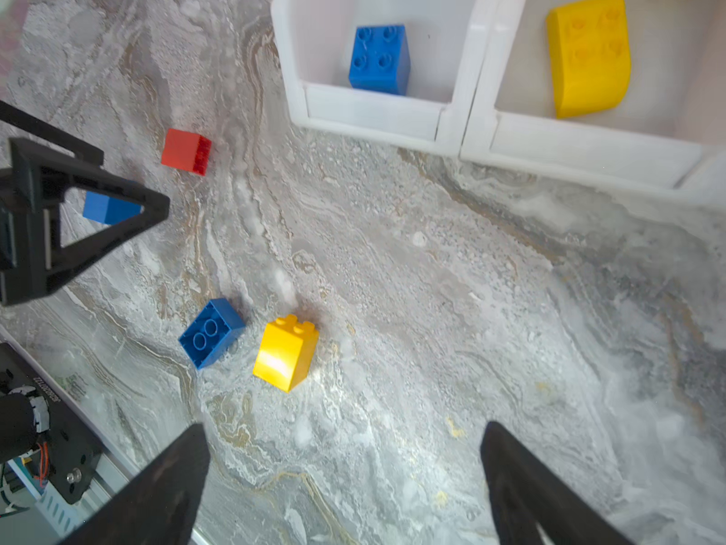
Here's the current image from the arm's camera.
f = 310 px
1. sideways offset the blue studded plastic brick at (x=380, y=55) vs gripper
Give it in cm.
The TCP must translate sideways to align with the blue studded plastic brick at (x=380, y=55), by 2.6 cm right.
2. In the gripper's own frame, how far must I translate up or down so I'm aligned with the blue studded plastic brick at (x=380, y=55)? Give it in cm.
The up/down offset of the blue studded plastic brick at (x=380, y=55) from the tool axis, in the end effector's frame, is 11.1 cm up.
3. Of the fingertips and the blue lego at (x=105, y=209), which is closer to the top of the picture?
The blue lego at (x=105, y=209) is nearer the top of the picture than the fingertips.
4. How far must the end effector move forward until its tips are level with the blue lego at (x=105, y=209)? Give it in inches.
Counting only the direction the gripper points, the blue lego at (x=105, y=209) is ahead of the jaw tips by 8.4 in.
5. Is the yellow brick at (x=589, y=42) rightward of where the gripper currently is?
yes
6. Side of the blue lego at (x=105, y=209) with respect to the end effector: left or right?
With the gripper as reference, the blue lego at (x=105, y=209) sits to the left.
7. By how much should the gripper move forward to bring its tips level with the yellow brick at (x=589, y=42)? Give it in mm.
Looking down the gripper's axis, the fingertips are behind the yellow brick at (x=589, y=42) by 146 mm.
